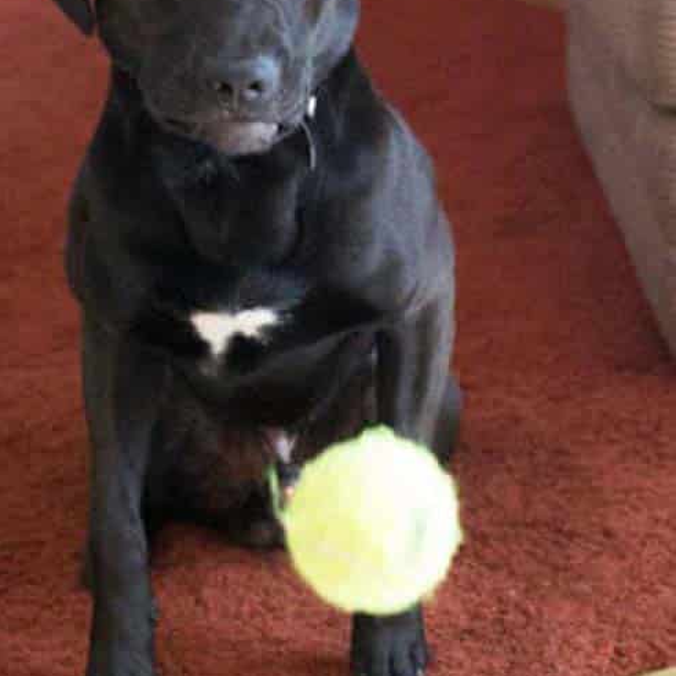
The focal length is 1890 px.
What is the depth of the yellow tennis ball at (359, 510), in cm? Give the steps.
Opposite edges: (380, 426), (380, 617)
Actual size ≈ 14.3 cm
Size in pixels = 617 - 426 = 191 px
Distance from the camera = focal length · actual size / size in pixels = 1890 · 14.3 / 191 = 141.5 cm
